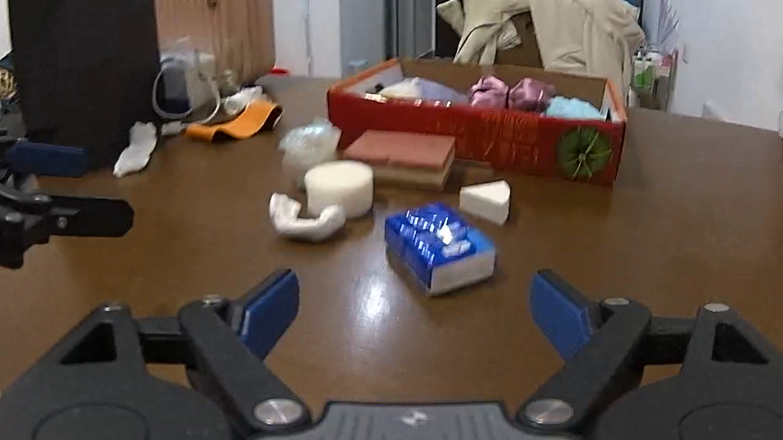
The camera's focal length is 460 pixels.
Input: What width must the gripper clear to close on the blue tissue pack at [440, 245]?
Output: 6.3 centimetres.
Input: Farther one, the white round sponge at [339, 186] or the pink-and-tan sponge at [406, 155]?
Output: The pink-and-tan sponge.
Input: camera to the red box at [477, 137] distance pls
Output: 47.4 centimetres.
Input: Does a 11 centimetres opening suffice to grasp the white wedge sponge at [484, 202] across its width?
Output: Yes.
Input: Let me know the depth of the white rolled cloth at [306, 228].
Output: 35.0 centimetres.
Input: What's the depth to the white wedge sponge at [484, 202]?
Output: 38.9 centimetres.
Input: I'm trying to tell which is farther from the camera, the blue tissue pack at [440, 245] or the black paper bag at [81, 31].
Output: The black paper bag.
